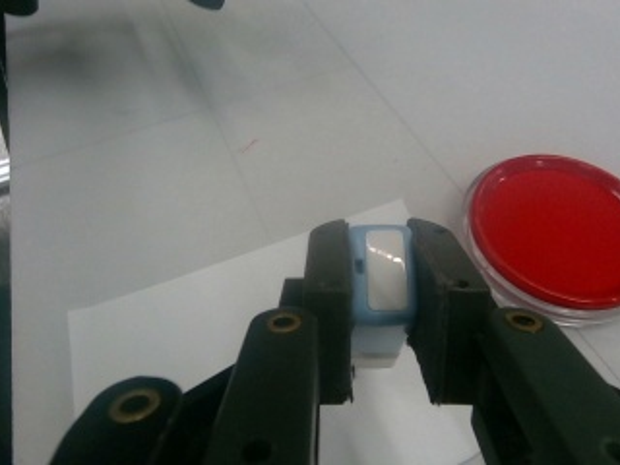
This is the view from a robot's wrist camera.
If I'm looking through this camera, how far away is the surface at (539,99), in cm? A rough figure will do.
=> Roughly 23 cm.
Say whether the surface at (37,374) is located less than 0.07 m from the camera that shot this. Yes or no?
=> no
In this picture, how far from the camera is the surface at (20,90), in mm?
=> Looks like 264 mm.
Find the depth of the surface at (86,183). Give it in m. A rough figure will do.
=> That's 0.22 m.
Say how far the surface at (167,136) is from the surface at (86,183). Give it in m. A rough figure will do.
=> Straight line: 0.05 m.
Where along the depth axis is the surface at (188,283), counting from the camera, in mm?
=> About 179 mm from the camera.
